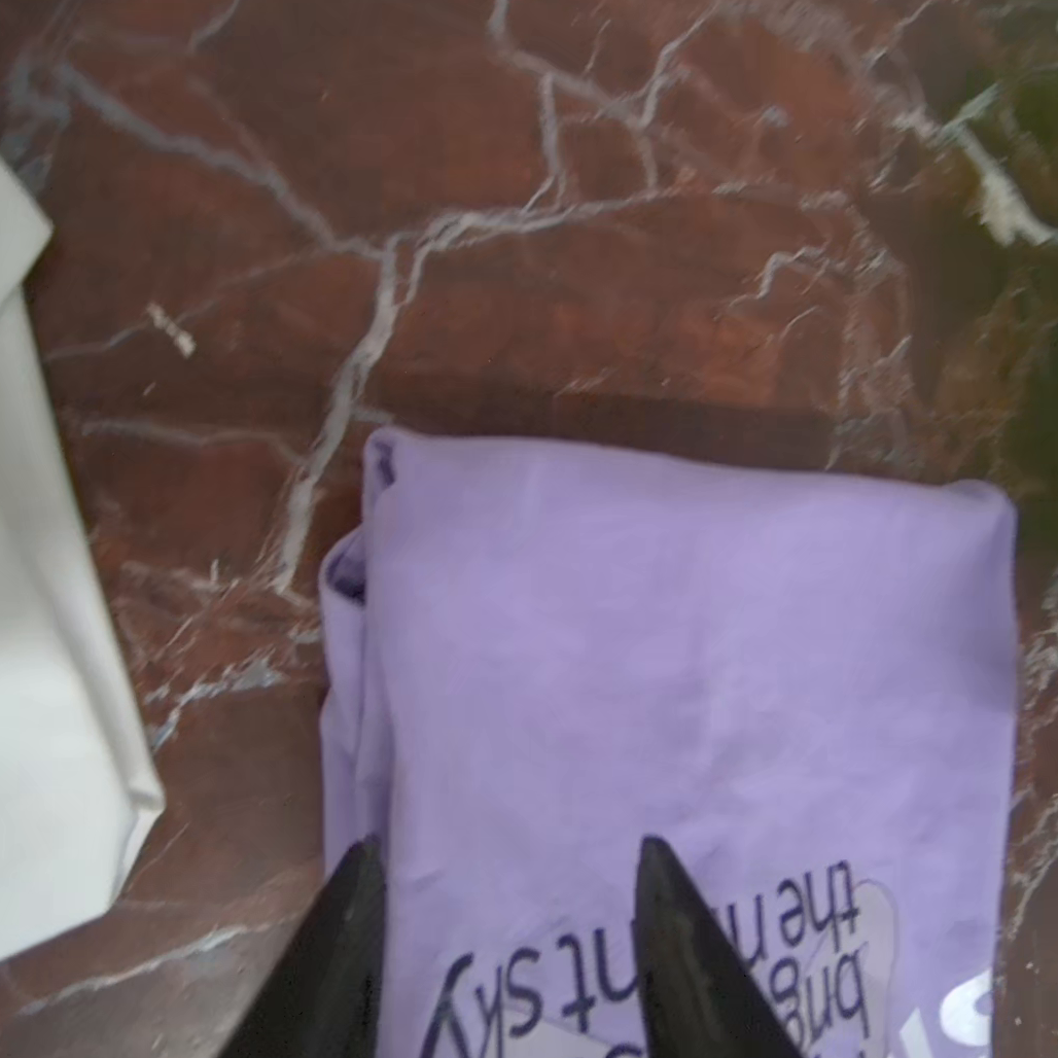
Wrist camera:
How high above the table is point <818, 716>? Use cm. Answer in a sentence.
Its height is 2.6cm.
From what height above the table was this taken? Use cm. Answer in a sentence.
The camera is at 16.5cm.
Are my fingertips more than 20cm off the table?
no
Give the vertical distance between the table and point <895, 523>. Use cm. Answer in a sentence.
Its height is 2.8cm.
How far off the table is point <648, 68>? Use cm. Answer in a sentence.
Its height is 0.0cm.
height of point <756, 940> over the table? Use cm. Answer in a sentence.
Its height is 3.2cm.
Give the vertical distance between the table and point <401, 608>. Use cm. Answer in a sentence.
It's 2.7cm up.
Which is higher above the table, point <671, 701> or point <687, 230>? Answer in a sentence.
It's point <671, 701>.
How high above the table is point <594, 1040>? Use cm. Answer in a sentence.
Its height is 3.9cm.
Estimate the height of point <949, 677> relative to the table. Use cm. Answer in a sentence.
It's 2.9cm up.
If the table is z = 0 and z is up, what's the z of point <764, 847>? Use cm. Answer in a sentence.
It's 2.8cm up.
